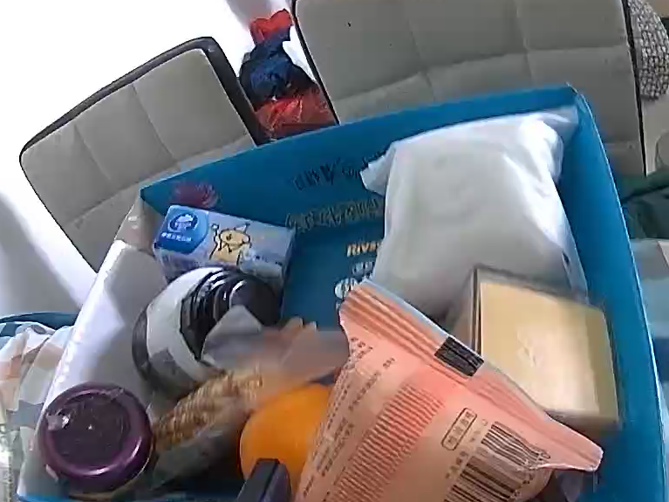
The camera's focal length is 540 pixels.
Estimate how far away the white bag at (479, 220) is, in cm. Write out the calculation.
Physical span ≈ 8.7 cm
Opposite edges: (384, 231), (565, 211)
Span in pixels = sqrt((565 - 384)^2 + (231 - 211)^2) = 182 px
Depth = focal length * physical span / span in pixels = 540 * 8.7 / 182 = 25.8 cm
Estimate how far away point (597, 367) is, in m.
0.198
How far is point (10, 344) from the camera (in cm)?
52.6
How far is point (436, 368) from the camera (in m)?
0.104
